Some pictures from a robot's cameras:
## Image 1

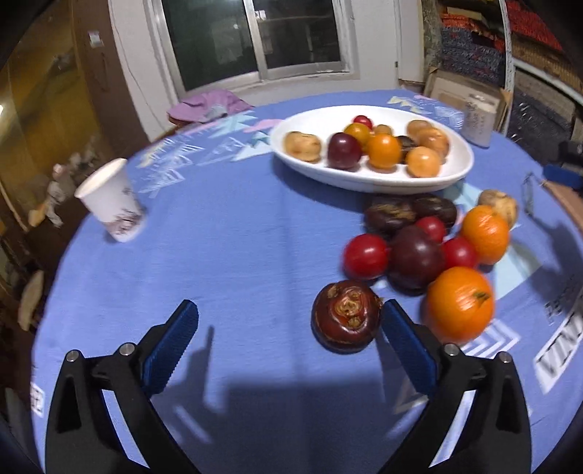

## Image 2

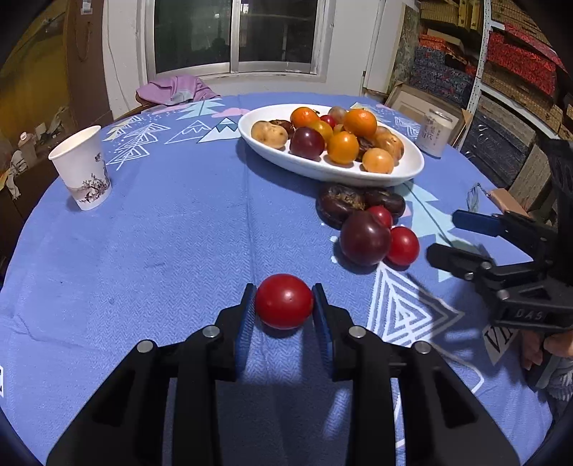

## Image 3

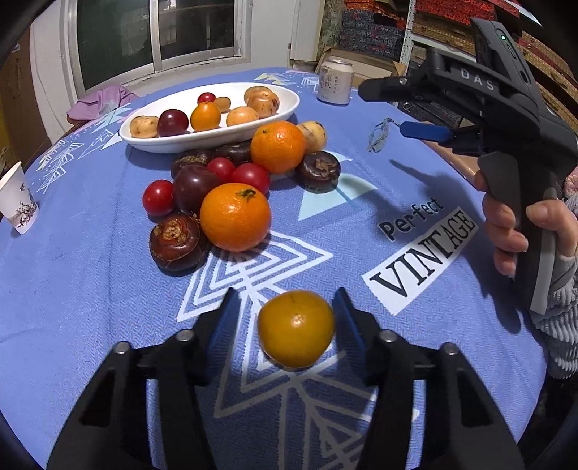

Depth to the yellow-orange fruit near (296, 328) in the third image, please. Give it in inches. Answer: 3.5 inches
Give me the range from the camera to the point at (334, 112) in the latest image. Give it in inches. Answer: 13.0 inches
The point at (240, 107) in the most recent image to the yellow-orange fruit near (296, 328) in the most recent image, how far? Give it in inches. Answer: 9.3 inches
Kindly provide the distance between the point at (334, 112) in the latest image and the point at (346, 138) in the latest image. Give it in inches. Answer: 4.2 inches
